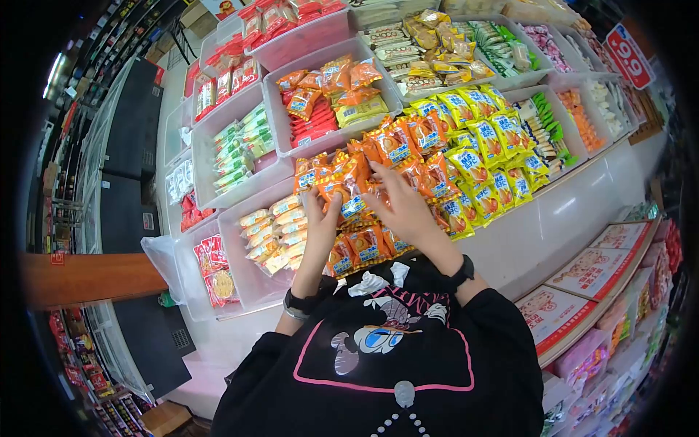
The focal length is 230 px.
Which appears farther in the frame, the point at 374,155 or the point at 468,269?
the point at 374,155

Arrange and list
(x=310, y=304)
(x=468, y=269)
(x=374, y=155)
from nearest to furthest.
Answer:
(x=468, y=269) → (x=310, y=304) → (x=374, y=155)

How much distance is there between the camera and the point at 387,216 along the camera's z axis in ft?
1.04

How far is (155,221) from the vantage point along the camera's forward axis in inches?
69.27

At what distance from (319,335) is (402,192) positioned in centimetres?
22.0

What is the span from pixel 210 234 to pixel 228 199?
0.752 ft

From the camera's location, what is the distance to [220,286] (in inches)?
26.48

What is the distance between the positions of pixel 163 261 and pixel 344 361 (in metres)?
1.13

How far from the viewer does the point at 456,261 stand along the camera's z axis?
1.018 feet

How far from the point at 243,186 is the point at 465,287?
0.60 meters

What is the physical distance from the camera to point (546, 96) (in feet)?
1.59

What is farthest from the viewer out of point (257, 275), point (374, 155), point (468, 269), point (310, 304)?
point (257, 275)

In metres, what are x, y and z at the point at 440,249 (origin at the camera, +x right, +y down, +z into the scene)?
(0.125, 0.042, 0.313)

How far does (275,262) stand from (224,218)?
213 mm

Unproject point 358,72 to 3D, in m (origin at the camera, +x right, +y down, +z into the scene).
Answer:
(0.004, -0.360, 0.458)

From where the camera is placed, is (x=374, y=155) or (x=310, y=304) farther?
(x=374, y=155)

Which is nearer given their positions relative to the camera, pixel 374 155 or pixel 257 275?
pixel 374 155

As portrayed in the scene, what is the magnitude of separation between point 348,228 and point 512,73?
717 mm

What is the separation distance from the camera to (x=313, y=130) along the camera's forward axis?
1.822ft

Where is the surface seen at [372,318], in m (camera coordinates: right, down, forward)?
(0.021, 0.130, 0.280)

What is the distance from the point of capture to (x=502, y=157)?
40.2 cm

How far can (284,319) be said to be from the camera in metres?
0.35

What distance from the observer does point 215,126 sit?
24.83 inches
